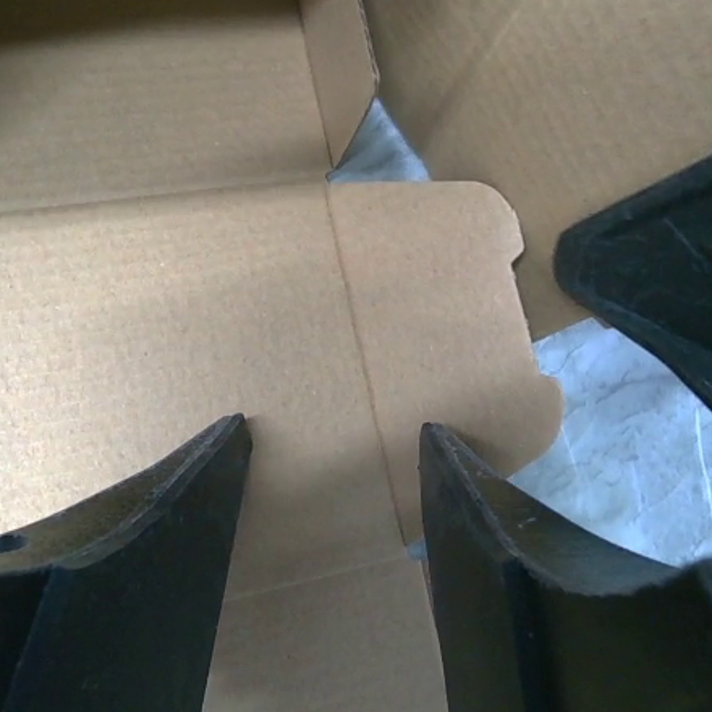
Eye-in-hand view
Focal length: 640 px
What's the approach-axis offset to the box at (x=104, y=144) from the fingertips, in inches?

2.4 in

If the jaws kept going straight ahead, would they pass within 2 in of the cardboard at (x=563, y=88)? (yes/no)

No

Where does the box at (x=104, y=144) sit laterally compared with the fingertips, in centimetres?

5.9 cm to the left

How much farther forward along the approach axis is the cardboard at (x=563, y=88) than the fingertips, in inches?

1.5 in

